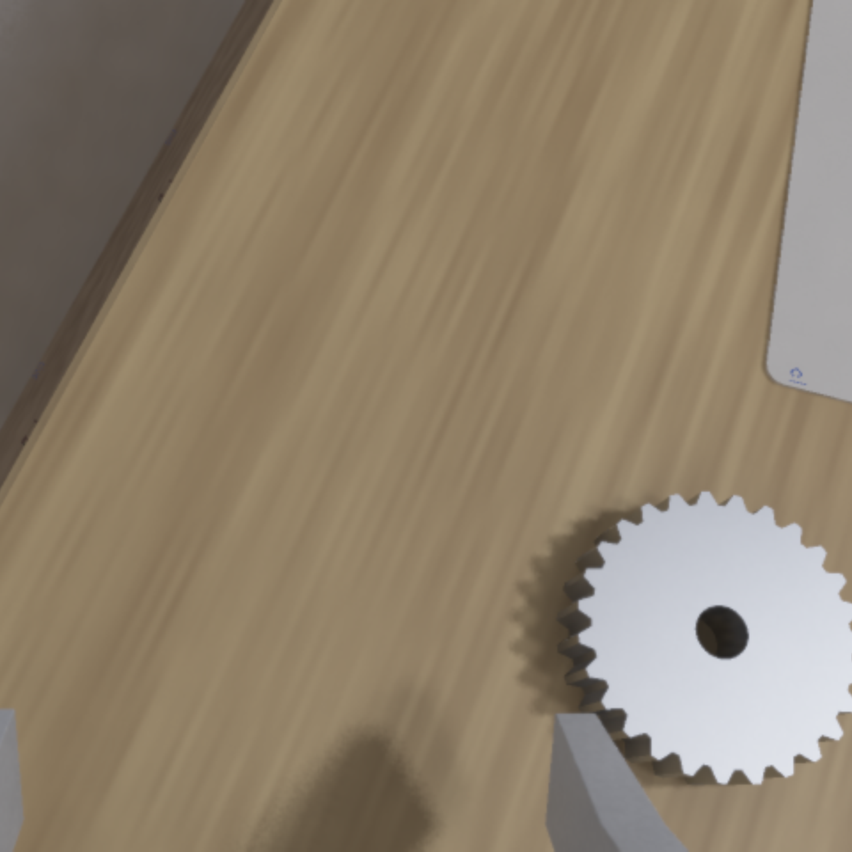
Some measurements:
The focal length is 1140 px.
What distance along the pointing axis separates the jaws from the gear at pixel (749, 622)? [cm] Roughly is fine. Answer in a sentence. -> Counting only the direction the gripper points, the gear at pixel (749, 622) is ahead of the jaw tips by 3cm.
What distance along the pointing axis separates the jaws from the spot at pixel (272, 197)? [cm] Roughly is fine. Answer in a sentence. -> Counting only the direction the gripper points, the spot at pixel (272, 197) is ahead of the jaw tips by 8cm.
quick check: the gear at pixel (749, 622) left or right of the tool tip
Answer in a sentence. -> To center on the gear at pixel (749, 622), the arm must translate right.
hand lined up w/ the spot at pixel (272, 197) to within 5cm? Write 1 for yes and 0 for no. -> 0
